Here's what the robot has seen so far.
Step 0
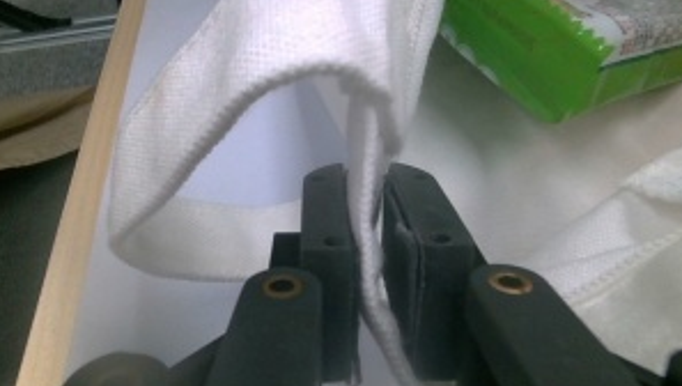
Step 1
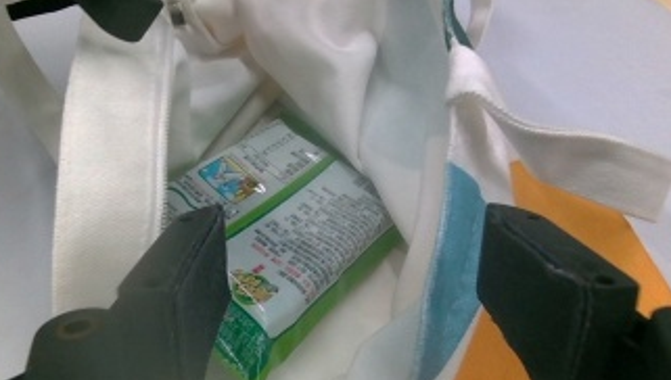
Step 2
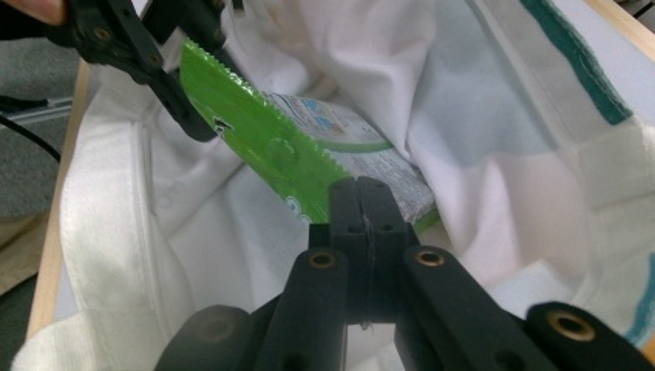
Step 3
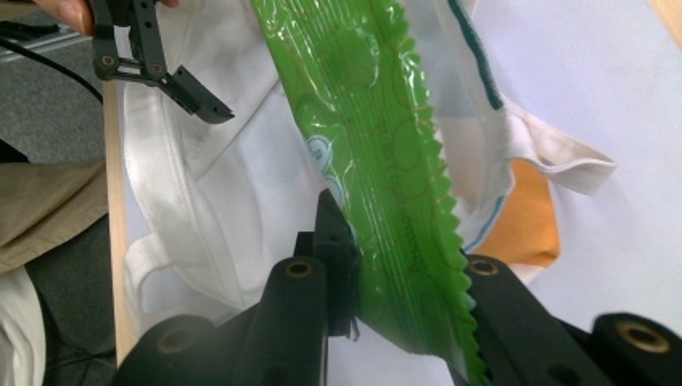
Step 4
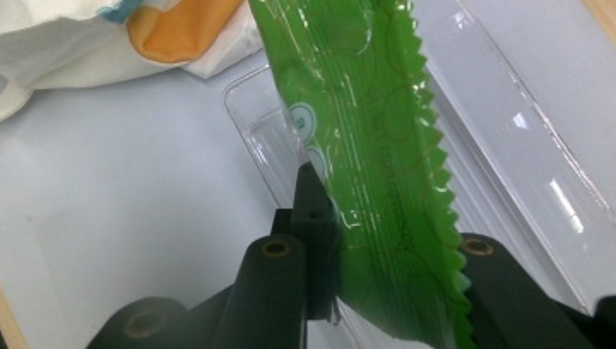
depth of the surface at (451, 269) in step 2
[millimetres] 67
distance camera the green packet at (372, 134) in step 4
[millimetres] 76
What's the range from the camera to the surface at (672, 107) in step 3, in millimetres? 294
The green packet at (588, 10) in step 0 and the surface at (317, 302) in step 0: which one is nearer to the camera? surface at (317, 302) in step 0
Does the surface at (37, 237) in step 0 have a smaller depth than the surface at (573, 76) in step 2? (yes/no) no
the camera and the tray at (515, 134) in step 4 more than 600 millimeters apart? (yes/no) no
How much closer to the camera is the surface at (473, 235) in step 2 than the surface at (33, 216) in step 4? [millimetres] 118
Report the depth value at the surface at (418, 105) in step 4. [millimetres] 67
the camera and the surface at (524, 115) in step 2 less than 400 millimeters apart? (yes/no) yes
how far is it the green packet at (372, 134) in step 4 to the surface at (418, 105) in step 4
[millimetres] 12
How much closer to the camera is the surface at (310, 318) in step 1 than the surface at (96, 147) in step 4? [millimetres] 98
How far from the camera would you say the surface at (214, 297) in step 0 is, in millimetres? 153
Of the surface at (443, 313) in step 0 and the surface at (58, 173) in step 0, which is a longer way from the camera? surface at (58, 173) in step 0
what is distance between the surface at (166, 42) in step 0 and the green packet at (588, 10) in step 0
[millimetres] 167
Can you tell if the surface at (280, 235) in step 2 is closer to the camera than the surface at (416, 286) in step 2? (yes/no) no
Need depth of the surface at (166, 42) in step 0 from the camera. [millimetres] 218
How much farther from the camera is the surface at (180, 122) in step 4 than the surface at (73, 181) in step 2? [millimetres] 141
